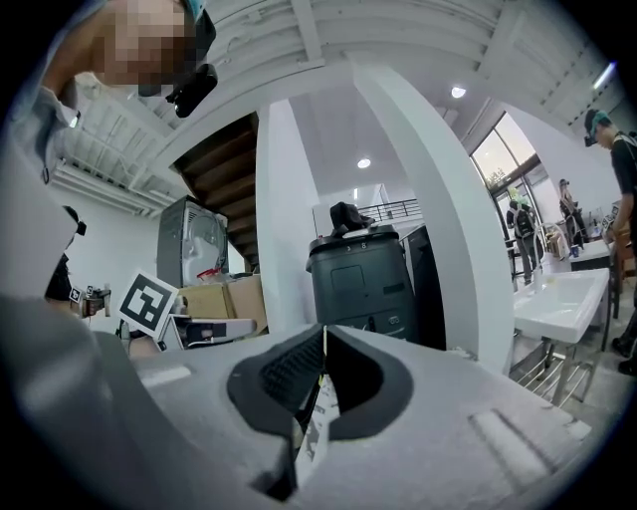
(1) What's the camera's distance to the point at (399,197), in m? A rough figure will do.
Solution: The camera is 6.9 m from the point at (399,197).
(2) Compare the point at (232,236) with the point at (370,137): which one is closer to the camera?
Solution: I'd say the point at (232,236).
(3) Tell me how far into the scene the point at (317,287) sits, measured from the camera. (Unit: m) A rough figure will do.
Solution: It's 0.8 m away.
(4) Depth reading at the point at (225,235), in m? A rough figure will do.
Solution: About 1.5 m from the camera.
